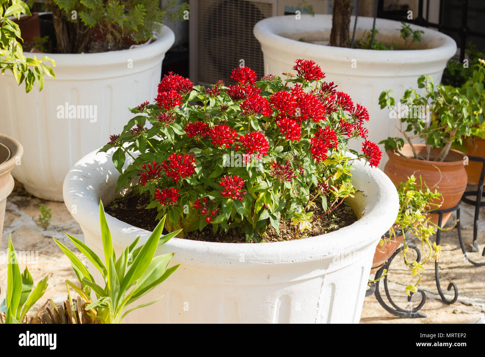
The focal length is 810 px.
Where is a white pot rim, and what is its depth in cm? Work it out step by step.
Pixel: (218, 254)
Edges: (68, 208), (386, 230)
Size in the image = √((386 - 68)² + (230 - 208)²) = 319 px
Real size ≈ 55.4 cm
Distance = focal length × real size / size in the image = 810 × 55.4 / 319 = 140.7 cm
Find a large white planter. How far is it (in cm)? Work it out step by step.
Pixel: (248, 266)
Edges: (85, 242), (367, 273)
Size in the image = √((367 - 85)² + (273 - 242)²) = 284 px
Real size ≈ 48.6 cm
Distance = focal length × real size / size in the image = 810 × 48.6 / 284 = 138.6 cm
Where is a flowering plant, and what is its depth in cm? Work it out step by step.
Pixel: (244, 150)
Edges: (100, 150), (376, 145)
Size in the image = √((376 - 100)² + (150 - 145)²) = 276 px
Real size ≈ 48.8 cm
Distance = focal length × real size / size in the image = 810 × 48.8 / 276 = 143.2 cm
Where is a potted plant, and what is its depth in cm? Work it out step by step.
Pixel: (246, 198)
Edges: (78, 161), (386, 229)
Size in the image = √((386 - 78)² + (229 - 161)²) = 315 px
Real size ≈ 55.5 cm
Distance = focal length × real size / size in the image = 810 × 55.5 / 315 = 142.7 cm
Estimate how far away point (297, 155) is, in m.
1.429
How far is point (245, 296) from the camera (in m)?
1.375
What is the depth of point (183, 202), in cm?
142.0
